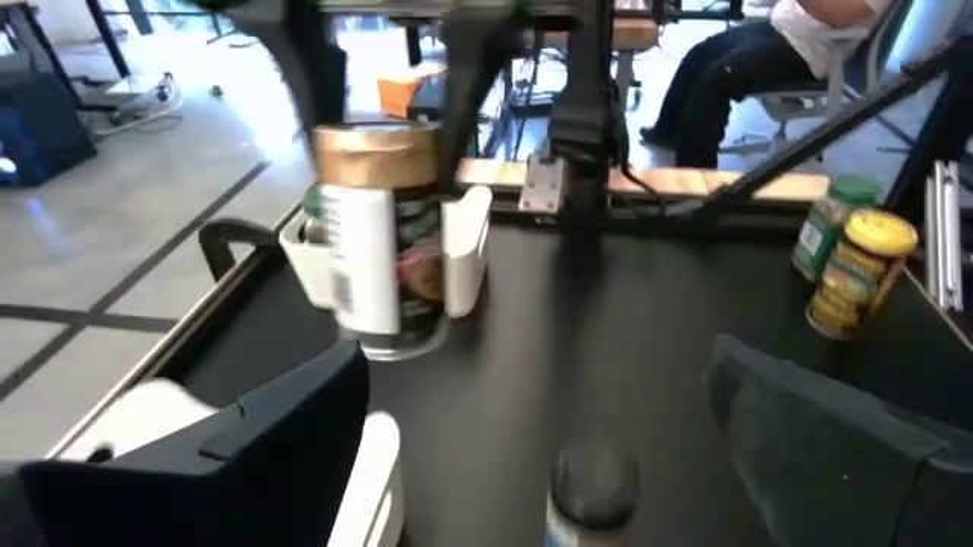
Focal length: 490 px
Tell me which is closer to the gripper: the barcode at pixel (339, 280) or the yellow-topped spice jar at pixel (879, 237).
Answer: The barcode — that one's closer.
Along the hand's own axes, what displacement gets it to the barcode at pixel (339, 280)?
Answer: Move the gripper 8.5 cm left, 2.8 cm down and 13.0 cm forward.
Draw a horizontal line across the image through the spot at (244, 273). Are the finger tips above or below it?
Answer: In the image, the finger tips are below the spot at (244, 273).
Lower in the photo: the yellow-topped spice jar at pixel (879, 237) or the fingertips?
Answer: The fingertips are lower in the photo.
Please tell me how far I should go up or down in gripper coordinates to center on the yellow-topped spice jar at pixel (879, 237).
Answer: Go 5.1 cm down.
